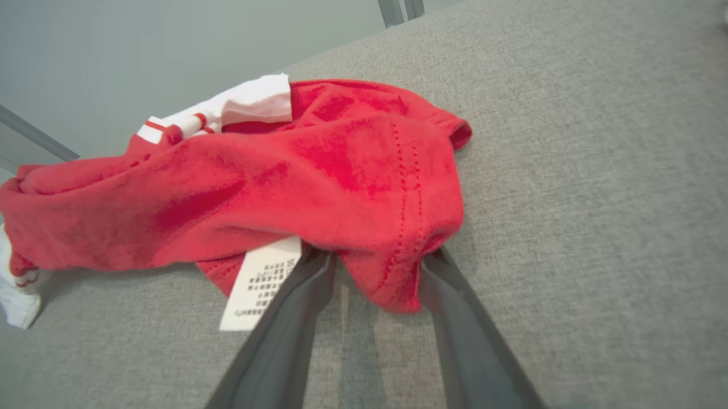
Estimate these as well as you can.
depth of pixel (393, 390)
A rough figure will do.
Approximately 4 inches.
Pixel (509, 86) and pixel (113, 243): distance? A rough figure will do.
Roughly 9 inches in a straight line.
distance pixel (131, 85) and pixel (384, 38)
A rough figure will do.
Best guess: 27 inches.
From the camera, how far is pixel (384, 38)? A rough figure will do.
Pixel (384, 38) sits about 10 inches away.
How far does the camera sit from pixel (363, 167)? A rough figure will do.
The camera is 4 inches from pixel (363, 167).
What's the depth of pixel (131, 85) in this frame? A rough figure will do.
Roughly 25 inches from the viewpoint.
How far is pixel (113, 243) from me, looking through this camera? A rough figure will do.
Roughly 6 inches.
